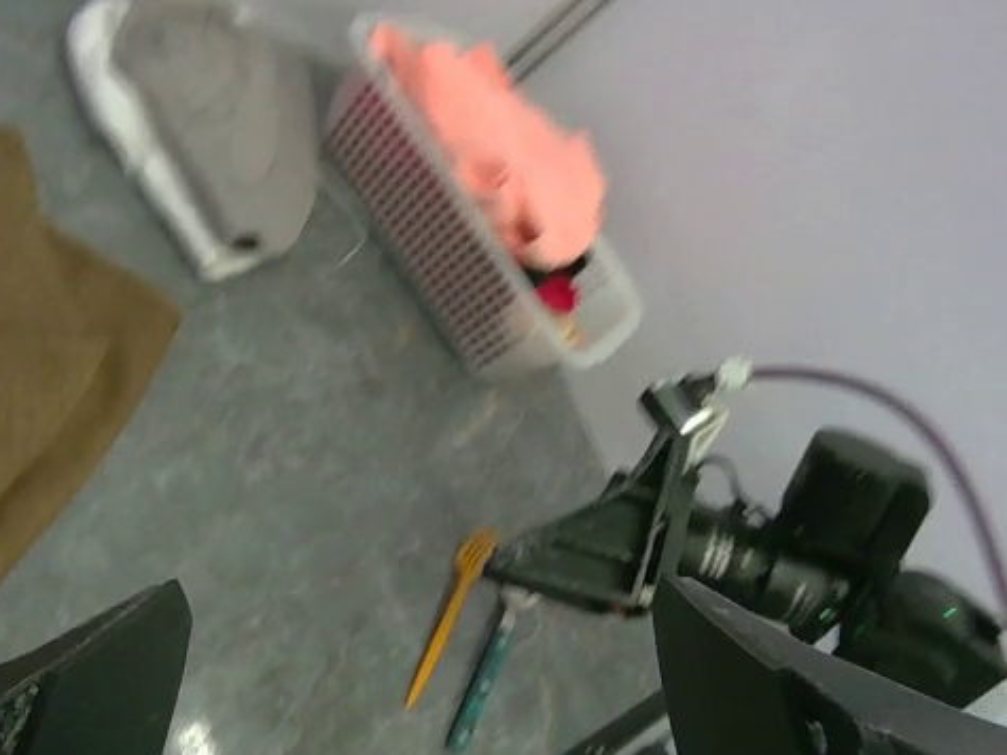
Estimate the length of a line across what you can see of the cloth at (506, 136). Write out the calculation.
Physical size ≈ 22.0 cm
Edges: (438, 40), (587, 249)
Size in the image = √((587 − 438)² + (249 − 40)²) = 257 px
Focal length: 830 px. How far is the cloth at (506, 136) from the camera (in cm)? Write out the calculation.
Depth = focal length × physical size / size in the image = 830 × 22.0 / 257 = 71.1 cm
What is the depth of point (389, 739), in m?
0.50
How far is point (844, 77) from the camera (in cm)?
77.1
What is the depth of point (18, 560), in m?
0.38
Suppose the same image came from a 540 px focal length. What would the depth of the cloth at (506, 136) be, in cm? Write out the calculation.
Depth = focal length × physical size / size in the image = 540 × 22.0 / 257 = 46.2 cm
